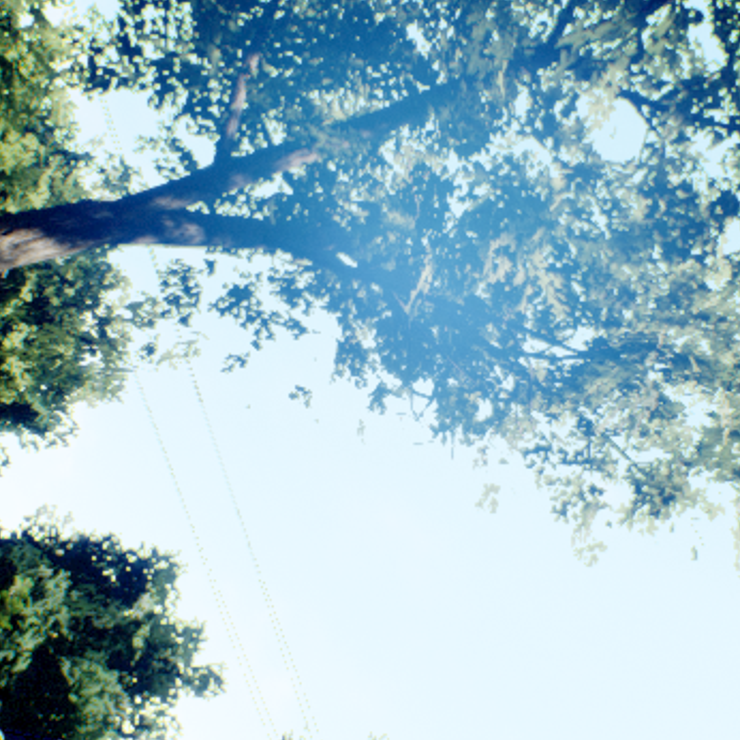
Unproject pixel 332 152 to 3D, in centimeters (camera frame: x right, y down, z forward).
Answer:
(-37, -236, 753)

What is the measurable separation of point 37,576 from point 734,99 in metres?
74.4

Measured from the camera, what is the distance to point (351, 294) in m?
17.1

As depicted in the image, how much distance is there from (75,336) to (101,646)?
52.5m

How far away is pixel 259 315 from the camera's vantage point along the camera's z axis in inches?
453

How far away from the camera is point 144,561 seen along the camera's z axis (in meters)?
76.2

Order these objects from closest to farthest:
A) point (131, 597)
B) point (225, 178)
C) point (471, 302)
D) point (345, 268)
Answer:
point (225, 178), point (345, 268), point (471, 302), point (131, 597)

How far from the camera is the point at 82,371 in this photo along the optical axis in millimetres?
63464

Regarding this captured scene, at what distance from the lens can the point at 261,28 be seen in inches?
289

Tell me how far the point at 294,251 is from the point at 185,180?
1781 millimetres

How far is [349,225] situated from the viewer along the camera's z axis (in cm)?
1276

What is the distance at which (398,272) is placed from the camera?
466 inches

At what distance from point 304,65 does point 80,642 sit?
76.5 m

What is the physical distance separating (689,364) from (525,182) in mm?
4449

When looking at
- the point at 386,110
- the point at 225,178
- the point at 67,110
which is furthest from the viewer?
the point at 67,110

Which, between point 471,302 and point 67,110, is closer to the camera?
point 471,302

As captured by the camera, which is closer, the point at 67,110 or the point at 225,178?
the point at 225,178

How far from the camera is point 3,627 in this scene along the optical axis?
2396 inches

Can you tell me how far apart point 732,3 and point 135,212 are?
18.6ft

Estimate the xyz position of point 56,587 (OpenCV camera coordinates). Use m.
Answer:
(-31.05, 21.79, 71.72)

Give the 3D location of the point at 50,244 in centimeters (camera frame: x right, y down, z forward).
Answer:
(-296, -118, 674)

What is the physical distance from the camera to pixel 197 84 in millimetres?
6494

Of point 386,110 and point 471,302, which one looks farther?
point 471,302
